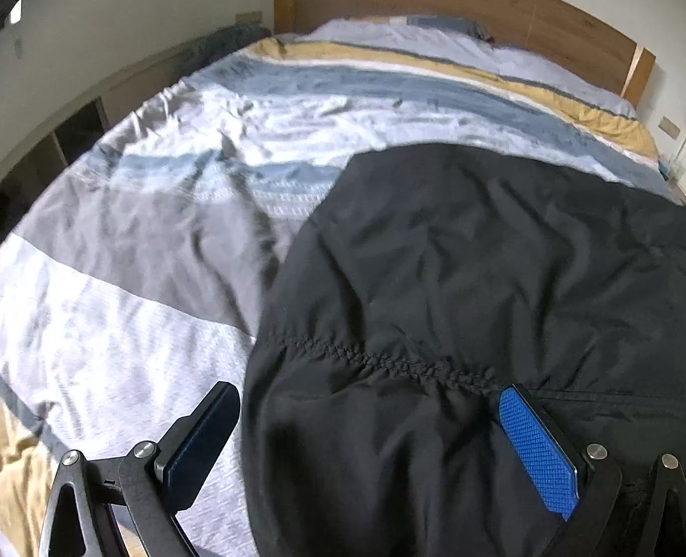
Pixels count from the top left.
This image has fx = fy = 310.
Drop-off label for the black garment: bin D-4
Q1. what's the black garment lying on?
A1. a bed with striped bedding

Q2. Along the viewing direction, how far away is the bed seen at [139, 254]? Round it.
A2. 30 centimeters.

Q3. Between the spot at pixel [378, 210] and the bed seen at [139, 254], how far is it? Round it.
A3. 28 centimeters.

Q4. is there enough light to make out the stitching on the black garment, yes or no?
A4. Yes

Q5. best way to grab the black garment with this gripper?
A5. pinch a fold of the fabric

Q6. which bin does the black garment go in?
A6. The black garment goes in bin D-4.

